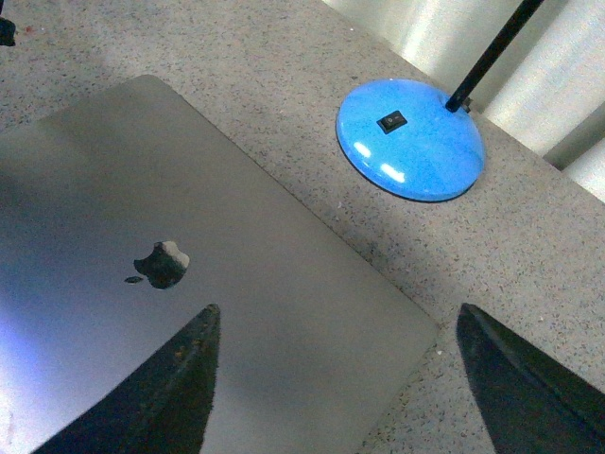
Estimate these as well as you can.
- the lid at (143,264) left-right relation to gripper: left
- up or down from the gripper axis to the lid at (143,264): down
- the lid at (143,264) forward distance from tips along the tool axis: 11.4 centimeters
